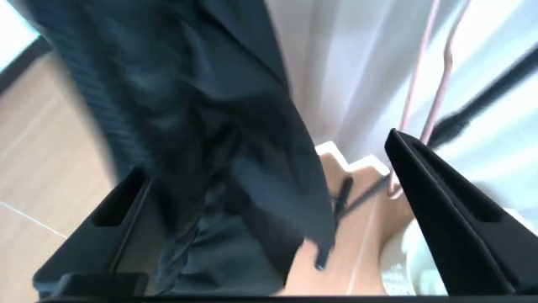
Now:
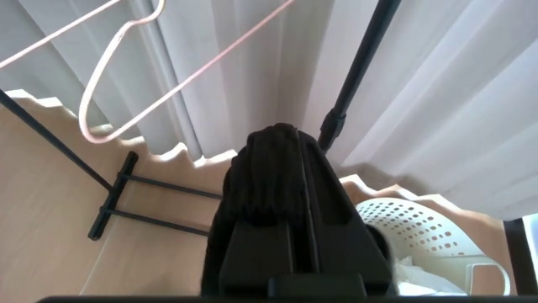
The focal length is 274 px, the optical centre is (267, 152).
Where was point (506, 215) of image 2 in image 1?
out of view
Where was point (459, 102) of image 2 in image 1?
out of view
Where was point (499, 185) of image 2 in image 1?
out of view
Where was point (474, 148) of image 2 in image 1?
out of view
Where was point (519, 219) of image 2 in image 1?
out of view
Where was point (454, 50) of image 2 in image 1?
out of view
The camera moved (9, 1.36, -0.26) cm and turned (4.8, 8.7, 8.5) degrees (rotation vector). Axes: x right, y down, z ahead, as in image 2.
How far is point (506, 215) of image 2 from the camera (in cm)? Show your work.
Match in image 1: out of view, so can't triangulate
Depth by eye ≈ 120.1 cm
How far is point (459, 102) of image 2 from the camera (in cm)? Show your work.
Match in image 1: out of view, so can't triangulate
Depth by eye ≈ 71.4 cm
